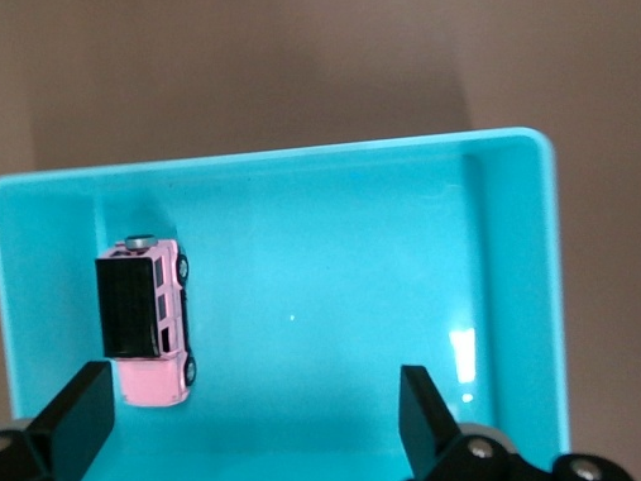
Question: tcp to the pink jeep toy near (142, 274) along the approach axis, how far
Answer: Roughly 15.1 centimeters.

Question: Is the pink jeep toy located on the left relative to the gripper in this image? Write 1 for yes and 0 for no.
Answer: 1

